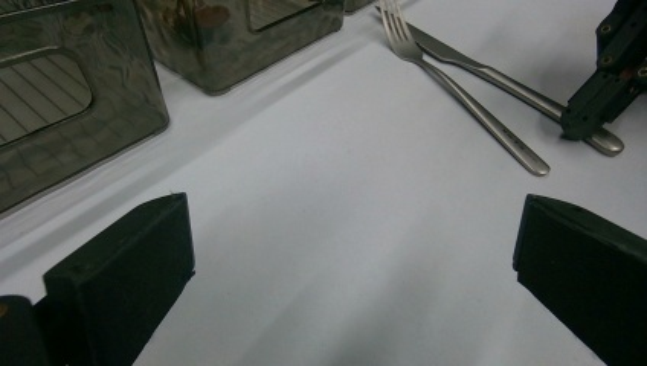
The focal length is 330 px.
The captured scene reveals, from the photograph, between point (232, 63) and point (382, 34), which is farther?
point (382, 34)

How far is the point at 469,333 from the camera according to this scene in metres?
0.139

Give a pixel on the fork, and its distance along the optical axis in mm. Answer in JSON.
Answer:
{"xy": [458, 95], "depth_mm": 244}

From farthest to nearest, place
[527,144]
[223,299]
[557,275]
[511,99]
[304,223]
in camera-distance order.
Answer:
[511,99]
[527,144]
[304,223]
[223,299]
[557,275]

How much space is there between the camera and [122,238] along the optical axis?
0.064 metres

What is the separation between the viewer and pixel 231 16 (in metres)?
0.192

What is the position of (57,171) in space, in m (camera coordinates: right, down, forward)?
(-0.129, -0.006, 0.159)

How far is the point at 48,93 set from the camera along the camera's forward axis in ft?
0.650

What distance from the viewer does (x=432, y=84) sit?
0.255 m

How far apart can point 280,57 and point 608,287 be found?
0.770 ft

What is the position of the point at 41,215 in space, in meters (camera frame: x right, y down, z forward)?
(-0.133, 0.015, 0.155)

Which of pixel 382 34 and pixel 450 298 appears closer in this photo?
pixel 450 298

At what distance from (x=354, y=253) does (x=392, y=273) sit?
20 millimetres

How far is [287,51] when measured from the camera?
250mm

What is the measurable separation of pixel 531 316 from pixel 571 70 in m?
0.247

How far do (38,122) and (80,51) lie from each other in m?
0.073

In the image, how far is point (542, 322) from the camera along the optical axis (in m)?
0.145

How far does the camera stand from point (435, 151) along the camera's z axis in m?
0.208
